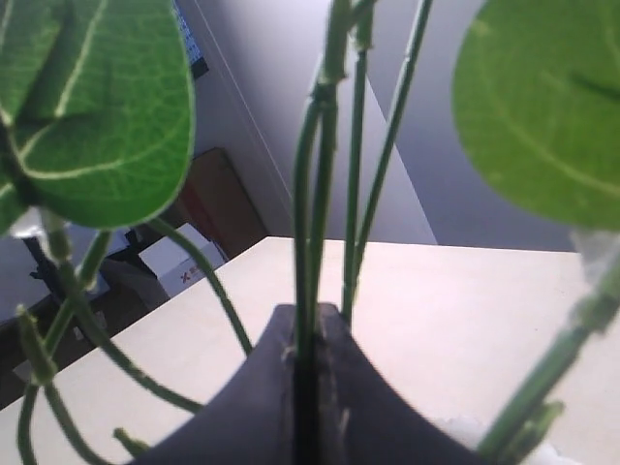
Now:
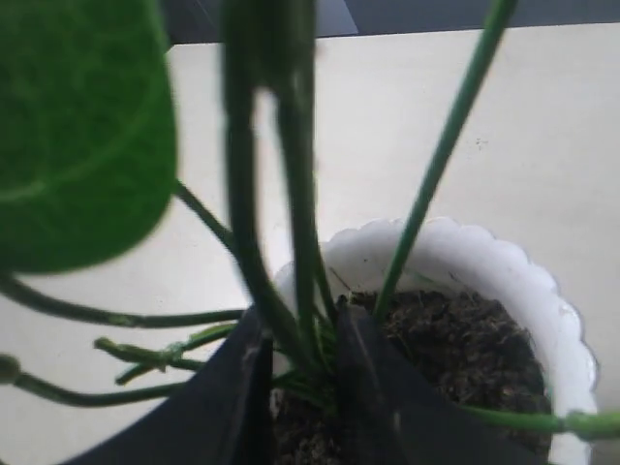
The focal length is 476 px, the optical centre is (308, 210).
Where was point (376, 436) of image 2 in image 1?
on the gripper
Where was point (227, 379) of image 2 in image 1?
on the gripper
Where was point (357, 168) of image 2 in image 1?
[423, 338]
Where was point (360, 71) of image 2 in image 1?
[435, 248]
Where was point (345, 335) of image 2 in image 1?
on the gripper
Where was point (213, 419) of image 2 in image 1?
on the gripper
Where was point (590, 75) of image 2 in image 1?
out of view
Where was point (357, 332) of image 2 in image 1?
on the gripper
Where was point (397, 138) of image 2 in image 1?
[468, 313]
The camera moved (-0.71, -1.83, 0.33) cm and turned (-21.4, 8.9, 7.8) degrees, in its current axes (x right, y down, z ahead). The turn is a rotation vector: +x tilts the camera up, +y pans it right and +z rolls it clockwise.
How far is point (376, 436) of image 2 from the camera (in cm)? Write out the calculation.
Match in image 1: it moves with the camera, so can't triangulate
Depth: about 7.1 cm
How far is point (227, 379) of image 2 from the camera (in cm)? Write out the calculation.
Match in image 1: it moves with the camera, so can't triangulate
Depth: about 8.2 cm
